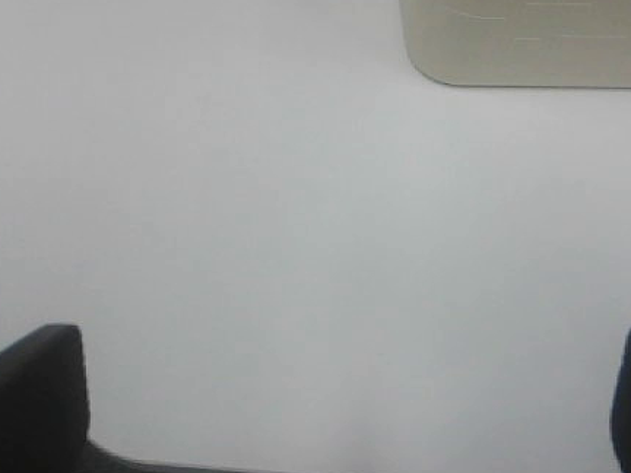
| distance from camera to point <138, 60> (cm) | 40.7 |
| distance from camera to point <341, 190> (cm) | 36.9 |
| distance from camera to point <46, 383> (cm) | 10.8 |
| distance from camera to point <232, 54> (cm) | 41.4 |
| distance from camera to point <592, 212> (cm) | 37.1 |
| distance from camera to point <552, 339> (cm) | 33.1 |
